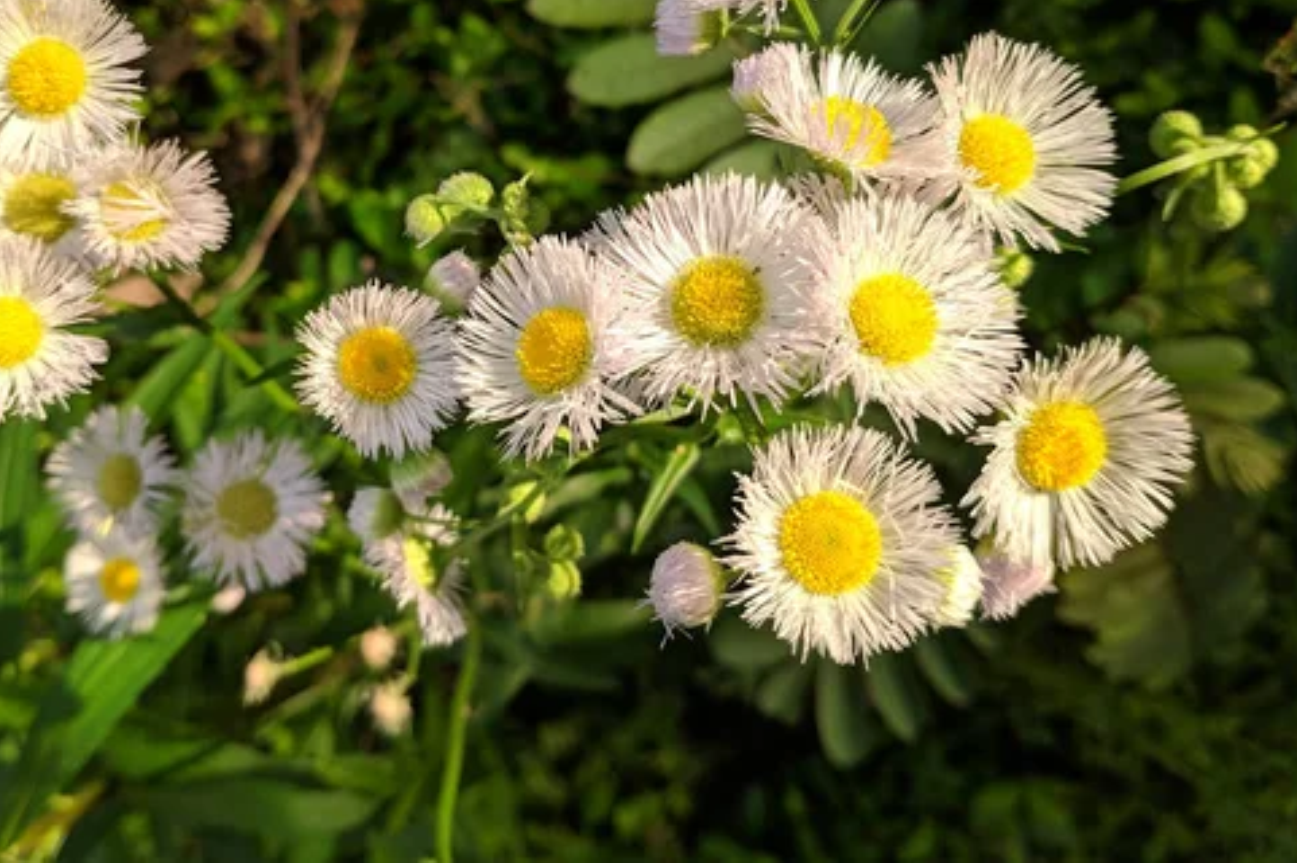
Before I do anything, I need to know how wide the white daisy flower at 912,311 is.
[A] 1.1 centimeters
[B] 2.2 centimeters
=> B
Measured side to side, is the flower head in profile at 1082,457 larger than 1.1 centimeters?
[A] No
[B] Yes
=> B
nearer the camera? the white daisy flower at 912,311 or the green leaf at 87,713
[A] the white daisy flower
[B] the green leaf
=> A
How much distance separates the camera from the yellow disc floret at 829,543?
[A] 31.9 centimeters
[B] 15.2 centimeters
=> B
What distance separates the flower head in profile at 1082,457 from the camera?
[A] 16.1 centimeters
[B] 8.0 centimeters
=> A
